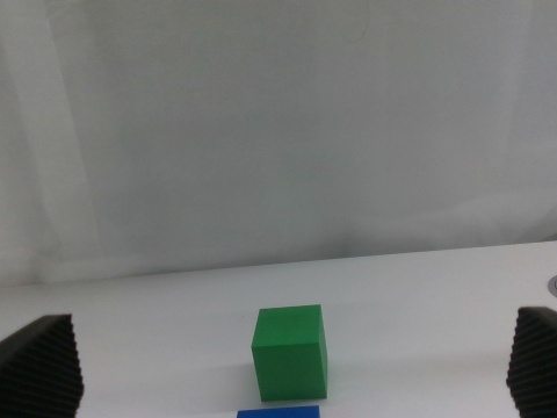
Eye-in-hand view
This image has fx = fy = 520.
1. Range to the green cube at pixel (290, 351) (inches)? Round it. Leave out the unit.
15
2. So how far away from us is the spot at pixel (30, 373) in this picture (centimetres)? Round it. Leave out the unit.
10
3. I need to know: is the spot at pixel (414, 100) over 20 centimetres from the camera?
yes
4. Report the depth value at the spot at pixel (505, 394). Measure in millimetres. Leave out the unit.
374
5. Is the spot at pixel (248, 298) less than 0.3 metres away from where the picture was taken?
no
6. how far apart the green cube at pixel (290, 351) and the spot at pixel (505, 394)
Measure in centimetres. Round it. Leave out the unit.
15
